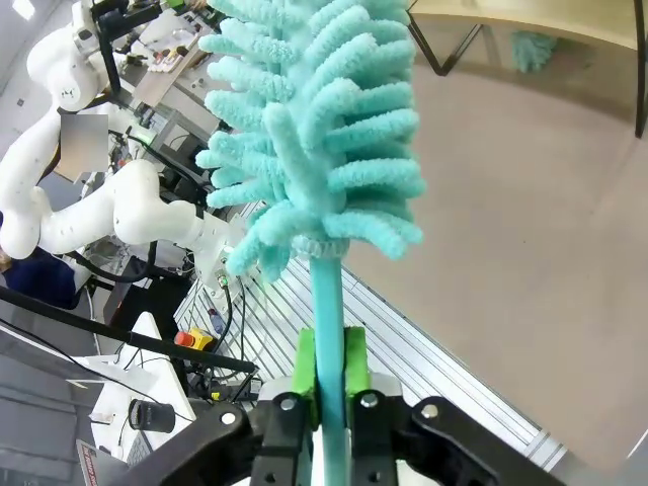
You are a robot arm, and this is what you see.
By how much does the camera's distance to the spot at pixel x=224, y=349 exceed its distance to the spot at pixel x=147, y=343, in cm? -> 40.4 centimetres.
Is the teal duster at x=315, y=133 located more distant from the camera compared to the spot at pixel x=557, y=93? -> No.
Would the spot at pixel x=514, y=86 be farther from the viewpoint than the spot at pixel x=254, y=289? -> No.
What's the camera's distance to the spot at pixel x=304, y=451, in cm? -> 8.3 centimetres.
